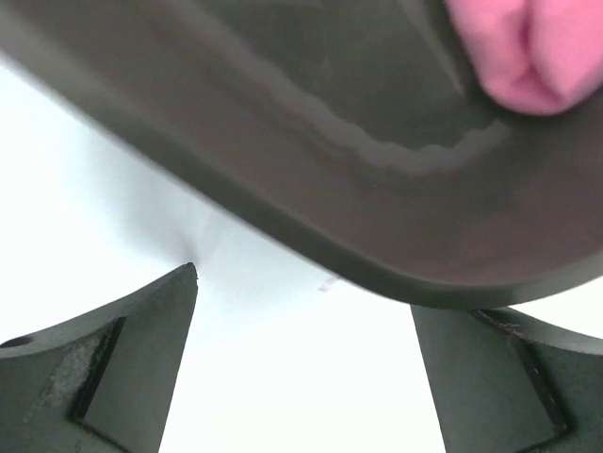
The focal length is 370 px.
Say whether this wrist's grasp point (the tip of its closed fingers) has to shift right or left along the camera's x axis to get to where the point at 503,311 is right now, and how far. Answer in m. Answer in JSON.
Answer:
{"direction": "right", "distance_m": 0.054}

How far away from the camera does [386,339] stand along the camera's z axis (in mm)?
177

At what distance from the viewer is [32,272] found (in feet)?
0.49

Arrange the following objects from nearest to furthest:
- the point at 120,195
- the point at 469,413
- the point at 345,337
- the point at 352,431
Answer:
the point at 469,413 → the point at 120,195 → the point at 345,337 → the point at 352,431

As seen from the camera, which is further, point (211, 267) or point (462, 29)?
point (211, 267)

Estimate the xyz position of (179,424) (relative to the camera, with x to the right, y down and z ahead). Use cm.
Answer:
(-6.6, 10.7, 19.7)

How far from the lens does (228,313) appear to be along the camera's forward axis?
16.5 cm

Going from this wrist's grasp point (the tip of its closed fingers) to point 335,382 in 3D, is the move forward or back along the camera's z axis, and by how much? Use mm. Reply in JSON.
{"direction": "forward", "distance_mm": 39}

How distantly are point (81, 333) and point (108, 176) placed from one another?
0.238ft

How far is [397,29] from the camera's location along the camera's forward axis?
0.12 meters

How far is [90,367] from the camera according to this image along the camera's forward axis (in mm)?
76

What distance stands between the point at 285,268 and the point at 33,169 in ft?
0.33

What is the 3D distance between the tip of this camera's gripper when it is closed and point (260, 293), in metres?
0.02

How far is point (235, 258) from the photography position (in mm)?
152

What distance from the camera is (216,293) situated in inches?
6.30

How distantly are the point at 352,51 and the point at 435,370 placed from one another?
0.351ft

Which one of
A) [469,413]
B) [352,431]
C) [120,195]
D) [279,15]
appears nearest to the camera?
[469,413]

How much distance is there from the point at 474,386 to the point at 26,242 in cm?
16.6

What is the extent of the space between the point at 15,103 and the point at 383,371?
0.19 metres

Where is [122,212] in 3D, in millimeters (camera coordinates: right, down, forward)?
(-70, -6, 141)

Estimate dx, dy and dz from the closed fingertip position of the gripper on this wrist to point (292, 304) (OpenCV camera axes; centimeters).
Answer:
(-0.2, 1.7, 1.5)

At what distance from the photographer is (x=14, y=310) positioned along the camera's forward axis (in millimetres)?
159

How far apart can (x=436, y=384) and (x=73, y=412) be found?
0.10 meters

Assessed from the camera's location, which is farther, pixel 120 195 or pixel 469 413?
pixel 120 195

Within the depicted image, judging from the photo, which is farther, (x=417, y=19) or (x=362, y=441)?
(x=362, y=441)

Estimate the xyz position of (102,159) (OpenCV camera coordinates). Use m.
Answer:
(-0.072, -0.024, 0.132)

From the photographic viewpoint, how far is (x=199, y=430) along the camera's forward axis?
20.0 centimetres
